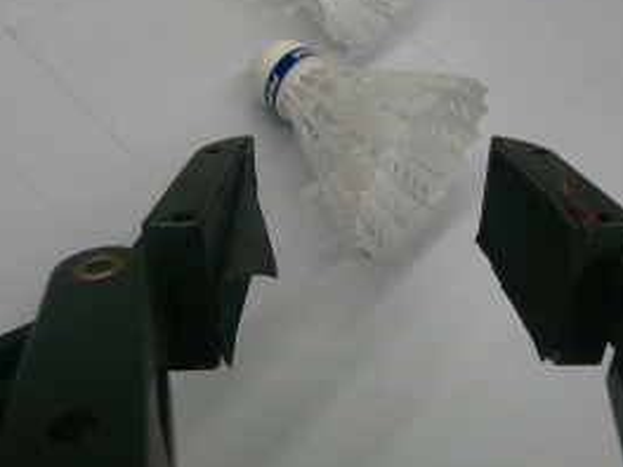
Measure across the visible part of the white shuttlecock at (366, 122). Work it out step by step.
Physical size ~ 4.8 cm
Opposite edges: (309, 158), (444, 76)
Size in the image = sqrt((444 - 309)**2 + (158 - 76)**2) = 158 px
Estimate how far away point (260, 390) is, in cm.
15.6
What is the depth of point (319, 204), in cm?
18.2
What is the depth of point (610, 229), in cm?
7.9
